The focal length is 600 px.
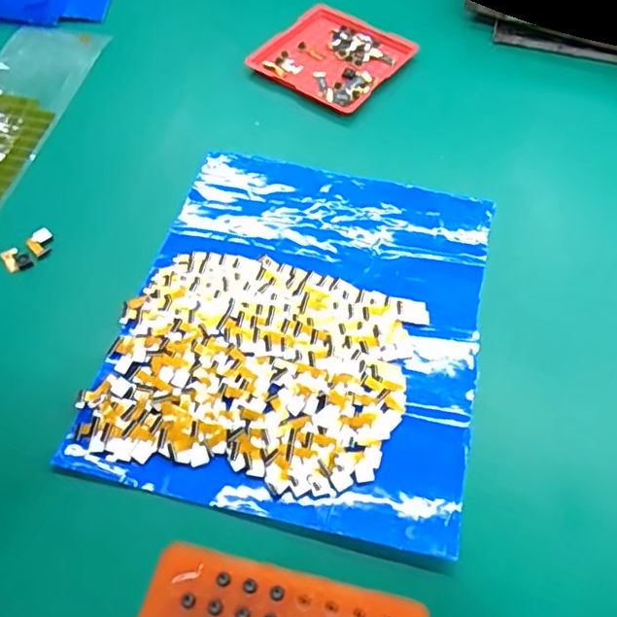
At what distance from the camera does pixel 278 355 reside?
1.067 feet

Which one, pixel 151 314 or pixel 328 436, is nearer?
pixel 328 436

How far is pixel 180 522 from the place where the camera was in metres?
0.279

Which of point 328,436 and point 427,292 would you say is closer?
point 328,436

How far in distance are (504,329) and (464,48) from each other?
261 mm

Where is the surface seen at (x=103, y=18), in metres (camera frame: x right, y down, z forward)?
(-0.172, -0.242, 0.503)

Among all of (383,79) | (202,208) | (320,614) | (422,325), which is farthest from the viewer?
(383,79)

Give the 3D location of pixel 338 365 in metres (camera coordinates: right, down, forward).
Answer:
(0.016, 0.031, 0.321)

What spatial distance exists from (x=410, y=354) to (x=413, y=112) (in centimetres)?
20.2

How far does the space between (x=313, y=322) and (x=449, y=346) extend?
7.7 centimetres

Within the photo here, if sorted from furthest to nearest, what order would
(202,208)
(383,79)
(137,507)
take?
(383,79) → (202,208) → (137,507)

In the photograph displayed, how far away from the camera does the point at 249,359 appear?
0.323 metres

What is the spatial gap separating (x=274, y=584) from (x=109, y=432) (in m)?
0.137

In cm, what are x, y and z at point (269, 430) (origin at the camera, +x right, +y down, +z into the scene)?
(-2.0, 6.2, 30.1)

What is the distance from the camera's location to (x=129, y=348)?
12.80 inches

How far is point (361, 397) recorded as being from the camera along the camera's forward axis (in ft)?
1.016

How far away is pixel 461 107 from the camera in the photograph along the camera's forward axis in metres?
0.443

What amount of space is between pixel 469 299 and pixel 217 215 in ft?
0.544

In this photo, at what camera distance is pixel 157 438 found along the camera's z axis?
0.297 metres

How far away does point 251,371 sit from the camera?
319mm

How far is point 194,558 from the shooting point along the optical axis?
0.197m

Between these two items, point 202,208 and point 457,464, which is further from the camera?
point 202,208

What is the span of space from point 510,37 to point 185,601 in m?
0.472
